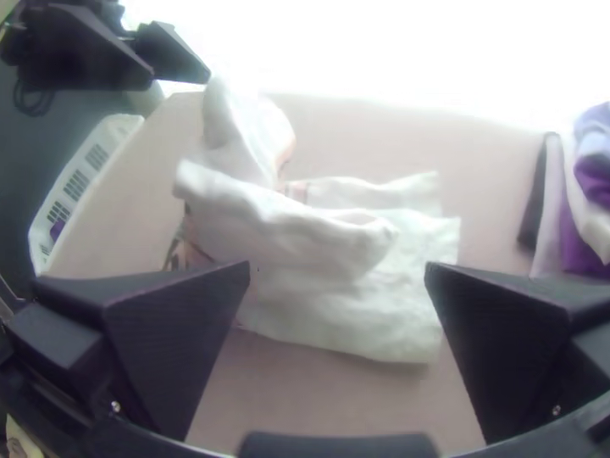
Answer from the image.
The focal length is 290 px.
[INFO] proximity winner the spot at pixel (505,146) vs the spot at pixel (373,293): the spot at pixel (373,293)
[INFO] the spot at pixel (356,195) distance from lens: 0.316m
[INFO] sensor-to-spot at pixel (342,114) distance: 0.432m
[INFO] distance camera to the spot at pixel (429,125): 0.363m
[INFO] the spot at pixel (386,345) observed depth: 0.229m
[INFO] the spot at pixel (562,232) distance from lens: 0.192m
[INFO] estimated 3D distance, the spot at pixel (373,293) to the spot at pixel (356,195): 0.118m
